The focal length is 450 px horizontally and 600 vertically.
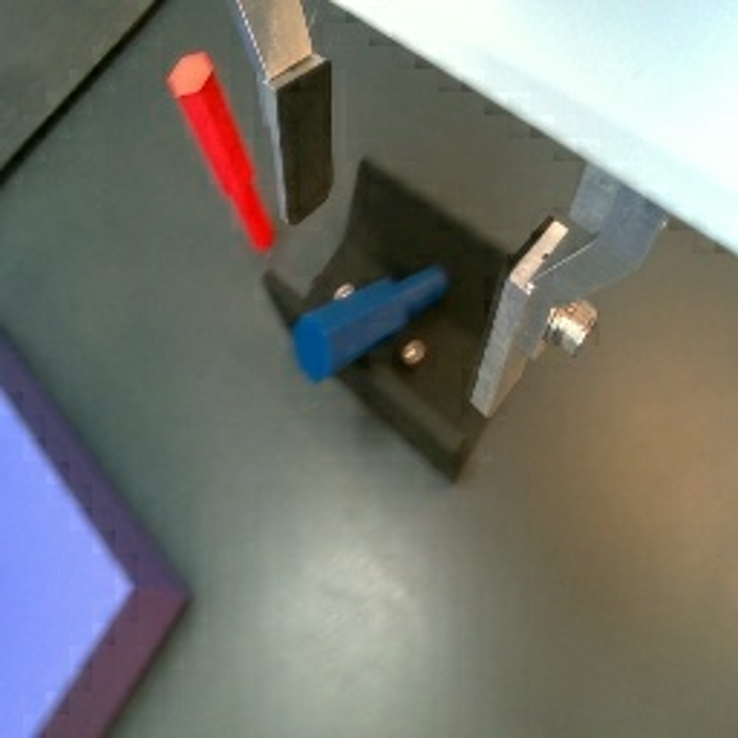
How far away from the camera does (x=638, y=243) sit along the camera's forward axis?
0.090 meters

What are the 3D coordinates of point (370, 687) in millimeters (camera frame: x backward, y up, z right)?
(-215, -113, 5)

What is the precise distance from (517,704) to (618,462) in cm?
10.2

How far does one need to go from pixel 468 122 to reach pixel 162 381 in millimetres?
241

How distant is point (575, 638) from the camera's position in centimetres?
20.8

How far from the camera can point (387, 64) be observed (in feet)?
1.110

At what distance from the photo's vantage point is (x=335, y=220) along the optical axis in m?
0.302

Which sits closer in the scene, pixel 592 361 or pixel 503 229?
pixel 592 361

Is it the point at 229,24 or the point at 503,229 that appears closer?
the point at 503,229

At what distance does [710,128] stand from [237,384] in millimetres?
250

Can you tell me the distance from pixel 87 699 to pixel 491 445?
0.697ft

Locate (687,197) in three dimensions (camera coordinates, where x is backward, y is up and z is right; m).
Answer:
(-0.063, 0.018, 0.046)

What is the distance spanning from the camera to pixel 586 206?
0.097 m

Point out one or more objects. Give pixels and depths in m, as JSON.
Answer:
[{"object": "fixture", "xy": [425, 353], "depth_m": 0.255}]

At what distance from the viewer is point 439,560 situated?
0.747 ft

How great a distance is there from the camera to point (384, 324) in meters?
0.208

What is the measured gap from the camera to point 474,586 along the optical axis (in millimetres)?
221

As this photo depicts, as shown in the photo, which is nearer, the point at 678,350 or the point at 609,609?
the point at 609,609
